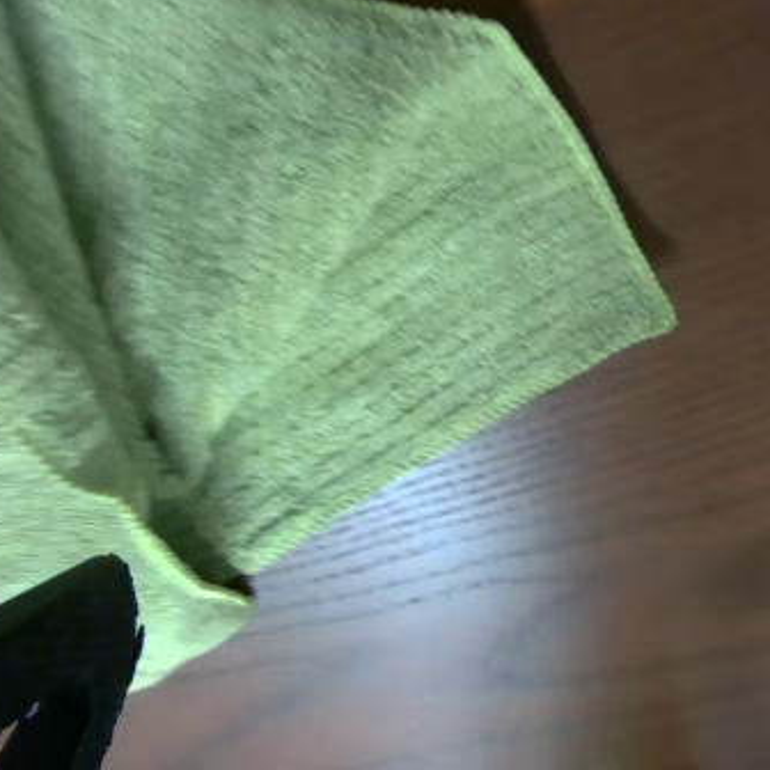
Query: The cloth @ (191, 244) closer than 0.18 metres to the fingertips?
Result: yes
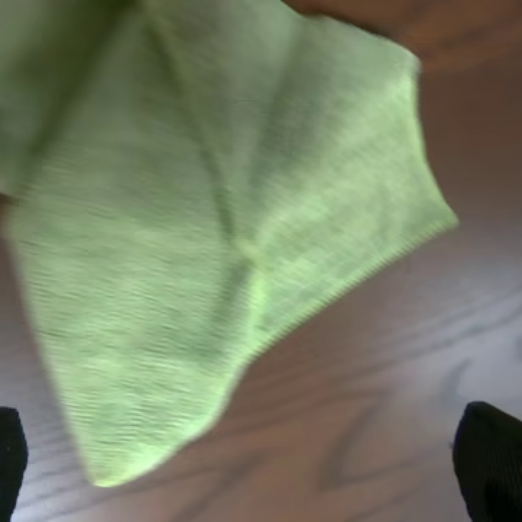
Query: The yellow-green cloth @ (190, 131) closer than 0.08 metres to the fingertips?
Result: no
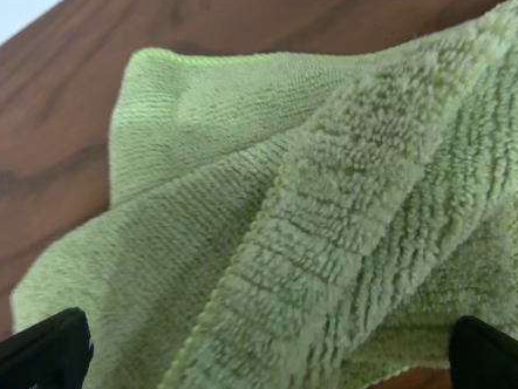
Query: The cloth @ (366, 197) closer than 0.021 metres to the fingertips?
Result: no
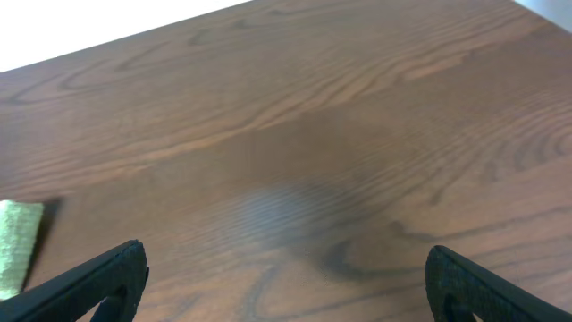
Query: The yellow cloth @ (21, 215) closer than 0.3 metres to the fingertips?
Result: no
